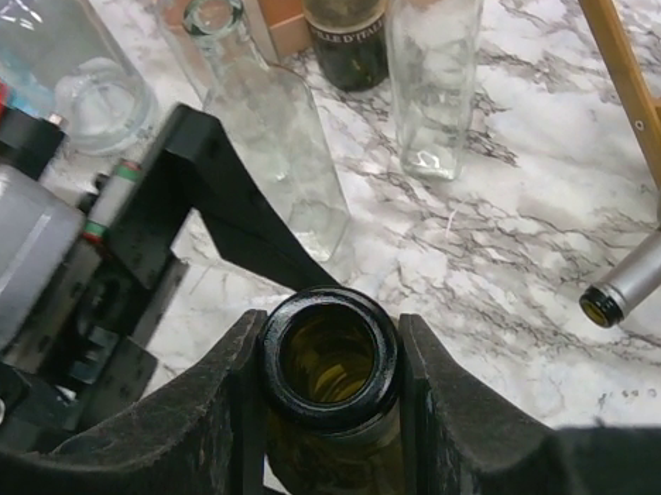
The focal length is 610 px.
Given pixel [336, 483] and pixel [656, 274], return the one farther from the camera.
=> pixel [656, 274]
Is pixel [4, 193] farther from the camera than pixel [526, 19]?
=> no
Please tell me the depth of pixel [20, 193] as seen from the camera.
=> approx. 152 millimeters
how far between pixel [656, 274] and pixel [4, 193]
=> approx. 360 millimeters
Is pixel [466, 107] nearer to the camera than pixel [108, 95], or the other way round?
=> pixel [466, 107]
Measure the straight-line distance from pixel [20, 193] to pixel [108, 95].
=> approx. 419 millimeters
